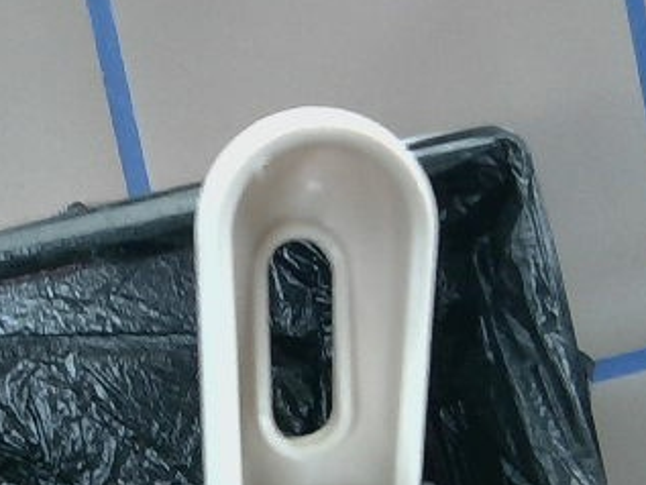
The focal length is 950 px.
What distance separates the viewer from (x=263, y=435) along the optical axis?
0.494ft

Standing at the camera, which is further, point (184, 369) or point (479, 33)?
point (479, 33)

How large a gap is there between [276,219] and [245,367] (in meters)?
0.024

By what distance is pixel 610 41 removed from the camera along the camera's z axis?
443mm

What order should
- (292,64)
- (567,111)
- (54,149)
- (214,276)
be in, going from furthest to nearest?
(567,111) > (292,64) > (54,149) > (214,276)

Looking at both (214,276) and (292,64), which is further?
(292,64)

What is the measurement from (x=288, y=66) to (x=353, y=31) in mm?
32

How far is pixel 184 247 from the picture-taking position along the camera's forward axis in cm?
38.7

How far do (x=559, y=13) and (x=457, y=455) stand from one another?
0.200 meters

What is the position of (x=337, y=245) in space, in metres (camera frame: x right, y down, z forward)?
(0.002, 0.001, 0.151)

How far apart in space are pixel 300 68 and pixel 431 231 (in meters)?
0.283

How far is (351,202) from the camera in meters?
0.144

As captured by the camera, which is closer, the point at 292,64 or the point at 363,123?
the point at 363,123

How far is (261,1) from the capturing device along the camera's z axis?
0.403 metres

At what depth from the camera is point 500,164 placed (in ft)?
1.059

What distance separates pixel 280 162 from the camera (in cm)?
13.6

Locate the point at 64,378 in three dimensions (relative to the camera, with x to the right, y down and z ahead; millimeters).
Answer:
(-102, 54, 368)

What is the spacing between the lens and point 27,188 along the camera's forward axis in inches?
14.83

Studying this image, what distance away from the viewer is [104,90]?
0.386 metres

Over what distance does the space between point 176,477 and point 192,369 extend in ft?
0.144

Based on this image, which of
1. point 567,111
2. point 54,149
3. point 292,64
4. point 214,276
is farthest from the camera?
point 567,111

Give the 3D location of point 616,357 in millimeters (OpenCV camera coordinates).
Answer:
(132, 52, 441)

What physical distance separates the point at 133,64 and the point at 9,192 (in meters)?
0.073
